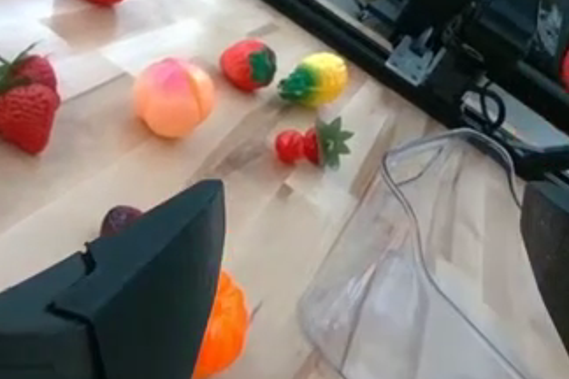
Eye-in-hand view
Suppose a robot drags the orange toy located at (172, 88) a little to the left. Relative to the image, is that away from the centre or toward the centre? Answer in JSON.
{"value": "away from the centre"}

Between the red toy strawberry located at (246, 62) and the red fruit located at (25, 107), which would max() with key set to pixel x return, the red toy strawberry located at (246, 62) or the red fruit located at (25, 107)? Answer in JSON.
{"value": "the red toy strawberry"}

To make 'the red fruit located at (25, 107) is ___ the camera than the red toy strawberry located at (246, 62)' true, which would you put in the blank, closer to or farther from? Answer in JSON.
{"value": "closer to"}

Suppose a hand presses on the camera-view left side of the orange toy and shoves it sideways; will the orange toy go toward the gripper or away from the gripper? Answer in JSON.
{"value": "toward the gripper"}

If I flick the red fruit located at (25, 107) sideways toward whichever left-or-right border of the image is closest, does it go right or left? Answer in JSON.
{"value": "left"}

